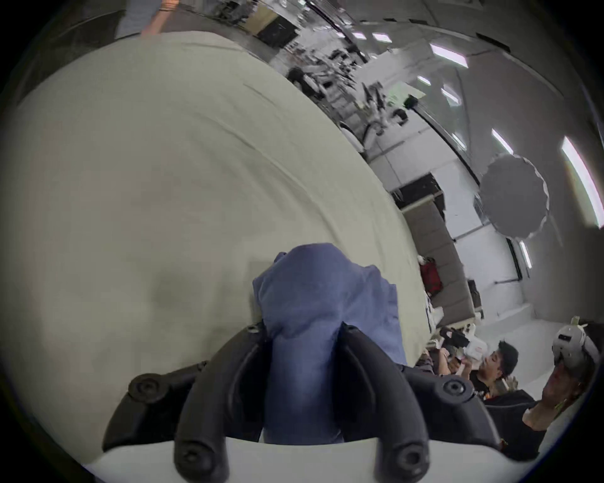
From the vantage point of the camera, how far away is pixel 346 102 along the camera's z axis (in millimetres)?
2990

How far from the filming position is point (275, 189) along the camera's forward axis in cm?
22.2

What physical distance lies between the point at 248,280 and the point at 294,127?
38.0 centimetres

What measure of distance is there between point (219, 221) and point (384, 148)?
13.279 feet

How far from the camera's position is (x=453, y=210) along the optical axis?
4.971 metres

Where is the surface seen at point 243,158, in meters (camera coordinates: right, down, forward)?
(-0.073, -0.104, 0.199)

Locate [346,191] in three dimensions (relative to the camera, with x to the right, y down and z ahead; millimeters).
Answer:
(115, -130, 440)

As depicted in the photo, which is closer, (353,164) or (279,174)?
(279,174)

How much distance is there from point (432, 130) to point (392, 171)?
130.3 centimetres

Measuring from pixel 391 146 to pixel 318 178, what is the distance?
376.6 cm

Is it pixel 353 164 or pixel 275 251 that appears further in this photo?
pixel 353 164

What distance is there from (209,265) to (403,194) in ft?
16.886

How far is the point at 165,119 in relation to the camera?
0.411 ft

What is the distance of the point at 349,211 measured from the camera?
39.2cm

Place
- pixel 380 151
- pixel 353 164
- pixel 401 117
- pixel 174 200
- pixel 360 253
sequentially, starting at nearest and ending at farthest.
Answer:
1. pixel 174 200
2. pixel 360 253
3. pixel 353 164
4. pixel 401 117
5. pixel 380 151

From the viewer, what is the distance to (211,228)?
5.42 inches

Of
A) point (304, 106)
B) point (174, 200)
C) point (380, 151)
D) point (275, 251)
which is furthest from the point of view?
point (380, 151)

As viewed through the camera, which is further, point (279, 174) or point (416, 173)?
point (416, 173)

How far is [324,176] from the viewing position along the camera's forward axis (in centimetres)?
36.4

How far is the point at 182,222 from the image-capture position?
0.393 feet

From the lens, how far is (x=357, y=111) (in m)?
3.472

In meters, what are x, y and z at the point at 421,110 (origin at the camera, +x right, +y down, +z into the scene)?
(6.250, -6.918, 6.283)

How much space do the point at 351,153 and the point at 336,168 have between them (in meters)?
0.424
